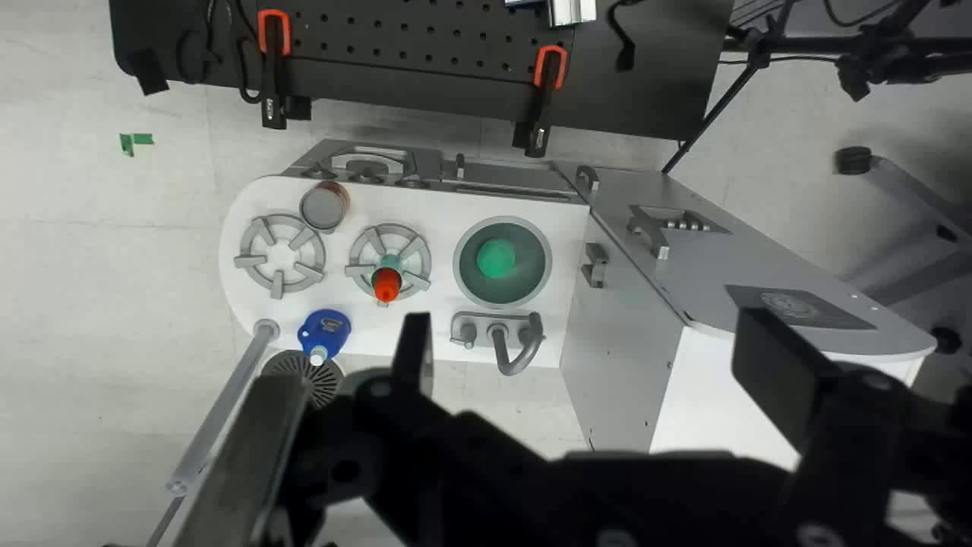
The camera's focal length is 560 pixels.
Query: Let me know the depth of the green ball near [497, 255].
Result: about 93.8 cm
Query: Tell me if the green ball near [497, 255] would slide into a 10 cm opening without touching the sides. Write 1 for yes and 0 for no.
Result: 1
